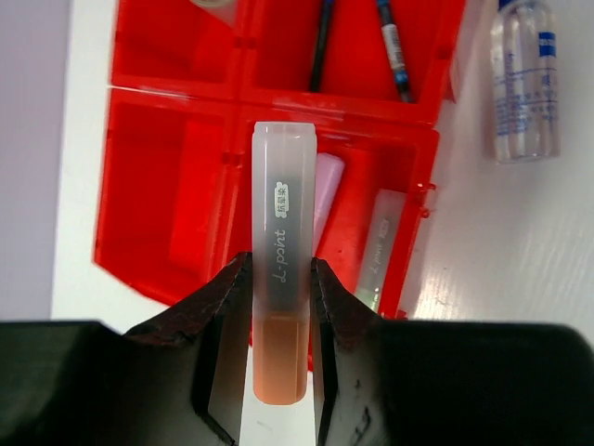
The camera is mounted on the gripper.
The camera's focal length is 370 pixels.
Need the farther of the spot at x=75, y=147 and the spot at x=316, y=296 from the camera.
Answer:
The spot at x=75, y=147
Work out whether the spot at x=448, y=56 or the spot at x=390, y=65 is the more distant one.
Answer:
The spot at x=390, y=65
What is the distance between the spot at x=75, y=147 and the spot at x=390, y=65, measured point to point (m)?
Answer:
0.359m
Which one is more distant from the lens: the spot at x=399, y=32 or the spot at x=46, y=278?
Answer:
The spot at x=46, y=278
